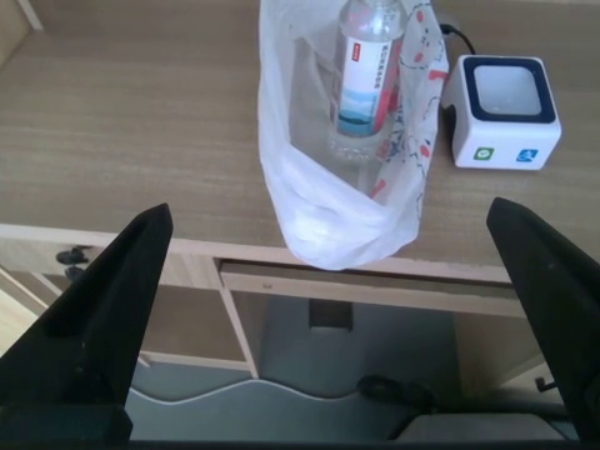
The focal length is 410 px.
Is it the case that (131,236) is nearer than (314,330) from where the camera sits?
Yes

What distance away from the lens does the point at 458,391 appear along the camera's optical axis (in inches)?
37.73

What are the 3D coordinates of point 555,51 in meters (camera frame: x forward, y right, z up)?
(0.565, 0.336, 0.229)

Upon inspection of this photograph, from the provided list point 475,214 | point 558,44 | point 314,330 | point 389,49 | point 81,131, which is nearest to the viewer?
point 389,49

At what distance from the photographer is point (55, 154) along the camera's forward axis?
1.438 ft

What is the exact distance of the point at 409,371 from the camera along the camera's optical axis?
981mm

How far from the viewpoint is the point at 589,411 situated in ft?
0.286

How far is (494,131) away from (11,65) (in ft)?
1.888

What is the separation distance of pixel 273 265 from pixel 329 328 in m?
0.605

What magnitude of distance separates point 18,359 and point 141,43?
57.3 centimetres

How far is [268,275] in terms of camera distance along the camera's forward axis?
46.9 cm

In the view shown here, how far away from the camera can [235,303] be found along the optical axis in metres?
0.604

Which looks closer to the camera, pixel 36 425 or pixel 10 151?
pixel 36 425

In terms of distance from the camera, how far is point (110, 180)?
42.0cm

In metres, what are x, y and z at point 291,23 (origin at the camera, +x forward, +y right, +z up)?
(0.482, -0.011, 0.231)

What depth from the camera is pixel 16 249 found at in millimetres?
452

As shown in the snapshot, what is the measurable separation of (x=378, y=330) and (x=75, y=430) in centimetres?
102.4
